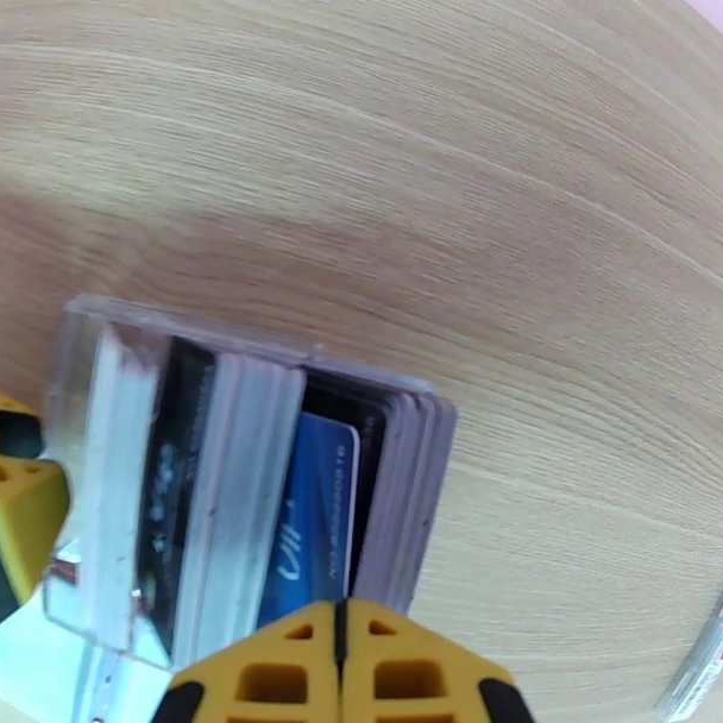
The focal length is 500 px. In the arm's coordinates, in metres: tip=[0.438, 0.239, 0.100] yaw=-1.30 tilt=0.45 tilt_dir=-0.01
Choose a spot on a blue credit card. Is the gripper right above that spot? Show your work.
Blue credit card: at (310, 560)
Spot straight below the gripper: (338, 593)
Error right in the image ≈ -0.006 m
Error up in the image ≈ 0.006 m
Image right, in the arm's axes = (cos(yaw), sin(yaw)) = (cos(-1.30), sin(-1.30)) = (0.267, -0.964)
Image up, in the arm's axes = (-sin(yaw), cos(yaw)) = (0.964, 0.267)
Move = error right × image right + error up × image up = -0.006 × (0.267, -0.964) + 0.006 × (0.964, 0.267) = (0.004, 0.007) m
New position = tip + move = (0.438, 0.239) + (0.004, 0.007) = (0.442, 0.246) m
Distance to move = √(0.004² + 0.007²) = 0.008 m
Lined up (within 0.02 m)? 0.008 < 0.02, so yes
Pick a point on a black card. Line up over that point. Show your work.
Black card: at (181, 410)
Spot straight below the gripper: (338, 593)
Error right in the image ≈ -0.035 m
Error up in the image ≈ 0.040 m
Image right, in the arm's axes = (cos(yaw), sin(yaw)) = (cos(-1.30), sin(-1.30)) = (0.267, -0.964)
Image up, in the arm's axes = (-sin(yaw), cos(yaw)) = (0.964, 0.267)
Move = error right × image right + error up × image up = -0.035 × (0.267, -0.964) + 0.040 × (0.964, 0.267) = (0.029, 0.044) m
New position = tip + move = (0.438, 0.239) + (0.029, 0.044) = (0.467, 0.283) m
Distance to move = √(0.029² + 0.044²) = 0.053 m
Already lined up (within 0.02 m)? 0.053 ≥ 0.02, so no
